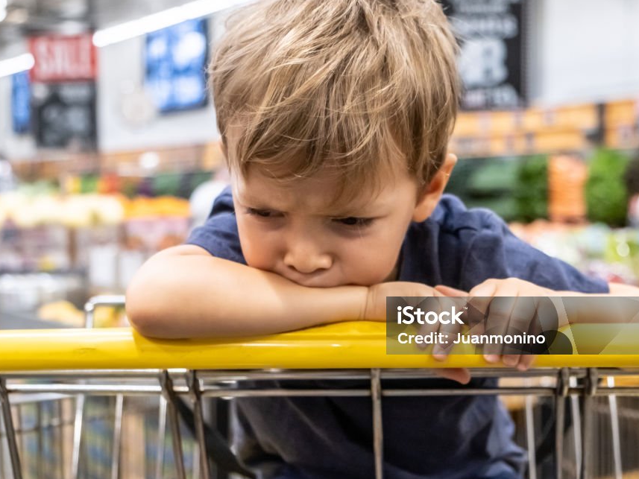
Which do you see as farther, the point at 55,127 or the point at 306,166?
the point at 55,127

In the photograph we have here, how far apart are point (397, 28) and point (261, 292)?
1.23 feet

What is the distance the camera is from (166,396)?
80cm

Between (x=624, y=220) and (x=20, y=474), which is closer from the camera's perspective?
(x=20, y=474)

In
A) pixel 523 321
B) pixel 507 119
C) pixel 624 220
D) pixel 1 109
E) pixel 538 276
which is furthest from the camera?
pixel 1 109

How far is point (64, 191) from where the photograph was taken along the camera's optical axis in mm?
5209

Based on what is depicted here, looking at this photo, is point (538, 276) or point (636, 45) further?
point (636, 45)

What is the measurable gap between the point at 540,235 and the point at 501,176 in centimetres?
110

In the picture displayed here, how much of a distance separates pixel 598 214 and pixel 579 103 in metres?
1.17

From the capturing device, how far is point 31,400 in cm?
120

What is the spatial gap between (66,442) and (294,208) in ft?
6.24

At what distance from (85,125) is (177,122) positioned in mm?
2911

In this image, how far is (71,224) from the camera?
4177 millimetres

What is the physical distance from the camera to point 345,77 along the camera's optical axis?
851 millimetres

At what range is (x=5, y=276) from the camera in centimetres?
417

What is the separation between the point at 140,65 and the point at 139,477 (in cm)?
759

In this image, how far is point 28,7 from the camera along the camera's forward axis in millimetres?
7995

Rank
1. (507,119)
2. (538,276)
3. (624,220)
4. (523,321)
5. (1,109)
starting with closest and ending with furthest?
(523,321) → (538,276) → (624,220) → (507,119) → (1,109)

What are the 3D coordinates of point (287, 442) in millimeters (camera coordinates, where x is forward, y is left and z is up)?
(1184, 51, -322)

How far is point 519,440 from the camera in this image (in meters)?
2.16

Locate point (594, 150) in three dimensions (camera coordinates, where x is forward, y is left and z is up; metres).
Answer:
(4.79, -1.76, 0.57)

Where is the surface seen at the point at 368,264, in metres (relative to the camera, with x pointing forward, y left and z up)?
(0.93, -0.06, -0.03)

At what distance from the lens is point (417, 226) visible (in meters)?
1.18
